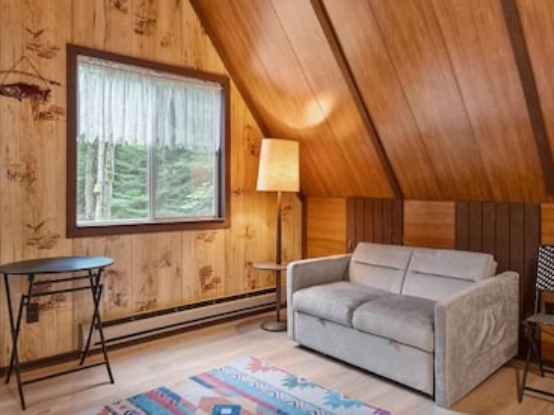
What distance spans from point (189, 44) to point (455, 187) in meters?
2.40

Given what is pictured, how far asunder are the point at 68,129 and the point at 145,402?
1872 millimetres

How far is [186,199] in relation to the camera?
4.17 m

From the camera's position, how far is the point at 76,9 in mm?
3436

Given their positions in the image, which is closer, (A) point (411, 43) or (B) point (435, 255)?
(A) point (411, 43)

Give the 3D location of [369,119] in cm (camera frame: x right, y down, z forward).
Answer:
(69, -65, 352)

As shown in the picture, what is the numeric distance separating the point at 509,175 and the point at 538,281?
710 millimetres

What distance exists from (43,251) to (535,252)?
10.8 ft

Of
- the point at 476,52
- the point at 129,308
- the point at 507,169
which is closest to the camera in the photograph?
the point at 476,52

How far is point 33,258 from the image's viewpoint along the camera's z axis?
3352 mm

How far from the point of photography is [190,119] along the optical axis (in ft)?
13.5

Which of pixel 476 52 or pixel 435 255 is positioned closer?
pixel 476 52

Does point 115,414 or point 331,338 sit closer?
point 115,414

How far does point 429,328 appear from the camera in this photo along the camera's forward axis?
2677 mm

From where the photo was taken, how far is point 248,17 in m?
3.65

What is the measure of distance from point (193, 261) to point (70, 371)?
1220mm

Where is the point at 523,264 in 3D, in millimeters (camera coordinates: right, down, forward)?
(1721, 401, 3238)

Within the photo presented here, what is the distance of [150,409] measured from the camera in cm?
269

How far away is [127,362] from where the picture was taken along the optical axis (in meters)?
3.43

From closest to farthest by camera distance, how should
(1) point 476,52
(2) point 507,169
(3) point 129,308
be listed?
1. (1) point 476,52
2. (2) point 507,169
3. (3) point 129,308

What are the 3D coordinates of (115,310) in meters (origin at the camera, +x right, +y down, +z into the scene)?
(-1.16, 0.74, 3.71)

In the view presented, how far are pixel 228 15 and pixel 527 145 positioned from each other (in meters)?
2.41

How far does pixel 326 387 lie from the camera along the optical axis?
292 centimetres
